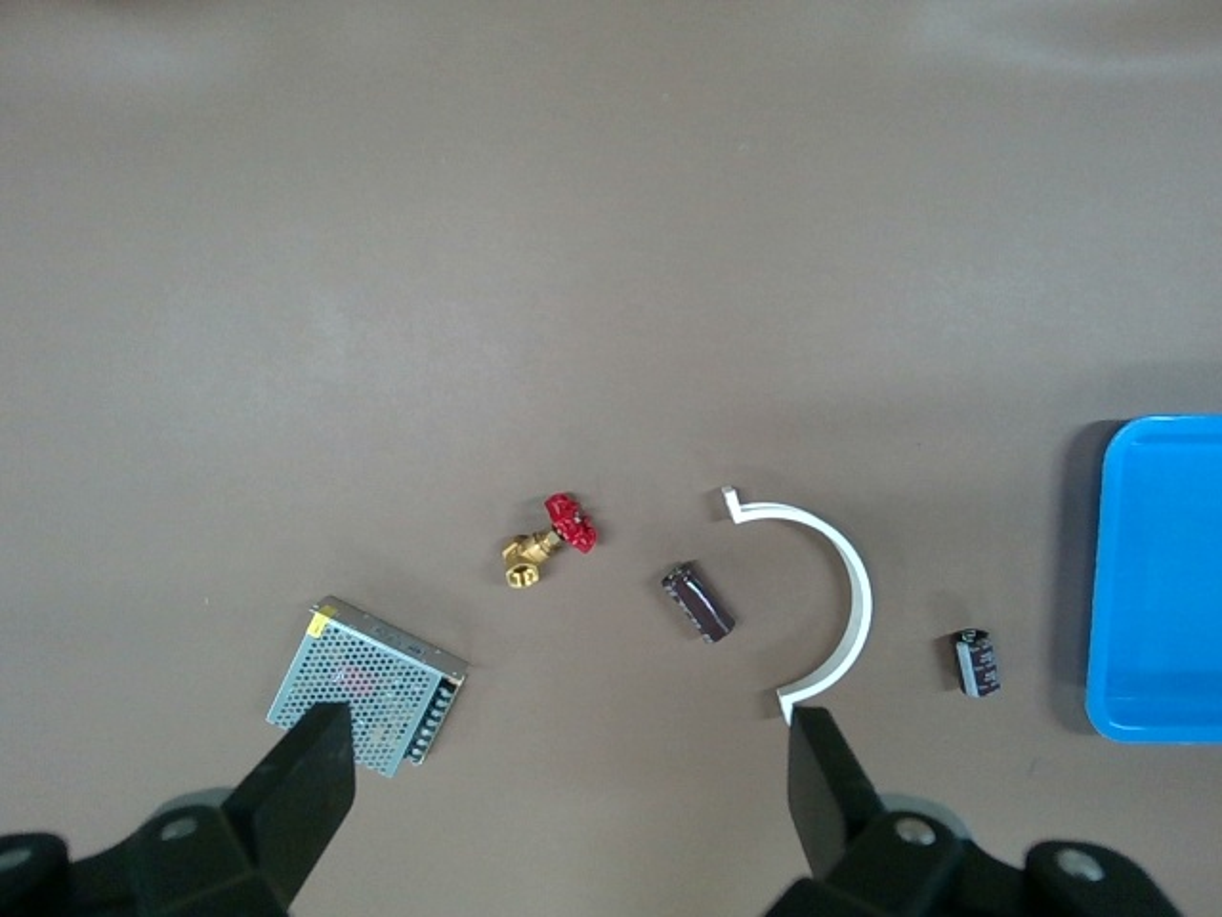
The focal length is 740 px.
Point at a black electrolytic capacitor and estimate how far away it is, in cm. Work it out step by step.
Location: (976, 663)
Edge pixels: (968, 628), (984, 695)
Size in pixels = √((984 − 968)² + (695 − 628)²) = 69 px
Physical size ≈ 5.4 cm
Distance = focal length × physical size ÷ size in pixels = 740 × 5.4 ÷ 69 = 57.9 cm
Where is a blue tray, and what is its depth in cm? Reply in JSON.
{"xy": [1158, 574], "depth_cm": 60.6}
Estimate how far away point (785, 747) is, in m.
0.622
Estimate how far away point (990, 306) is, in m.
0.582
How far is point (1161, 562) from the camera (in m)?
0.605
